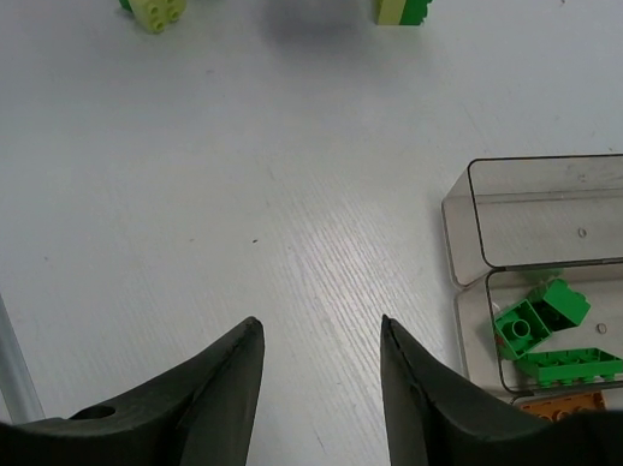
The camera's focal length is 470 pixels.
Query: What is the forward (approach-axis) distance from the jaw tips to the orange lego at (563,402)? Measure in cm. Round it. Don't use digits.
Result: Five centimetres
Query: To grab the orange lego at (563,402), do I steer left or right?
Result: Right
